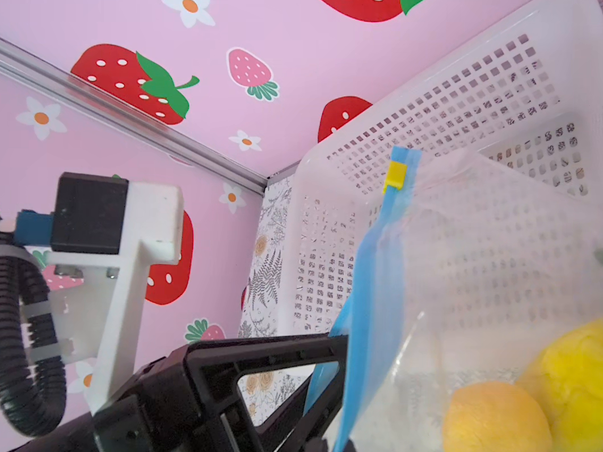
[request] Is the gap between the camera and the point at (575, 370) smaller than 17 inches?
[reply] yes
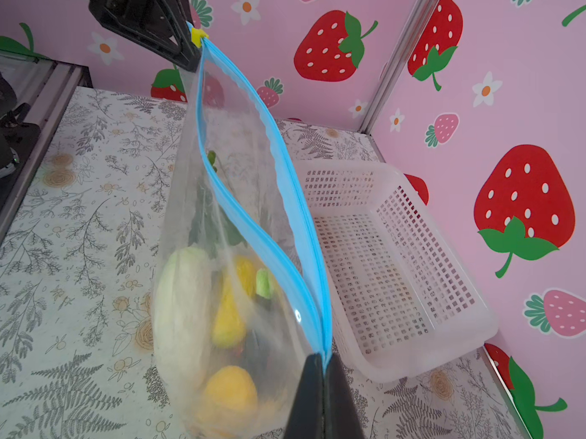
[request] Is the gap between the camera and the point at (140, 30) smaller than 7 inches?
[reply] no
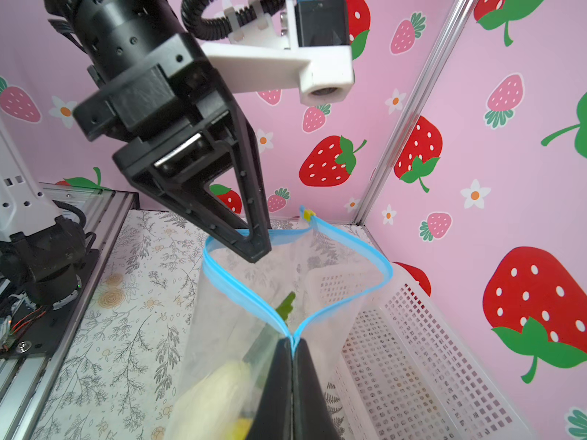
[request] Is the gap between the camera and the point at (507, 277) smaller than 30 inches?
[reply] yes
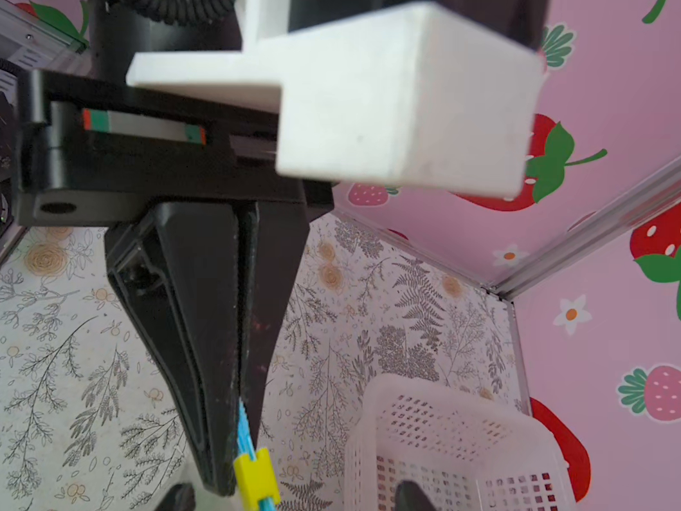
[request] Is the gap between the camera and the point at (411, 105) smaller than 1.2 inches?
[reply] no
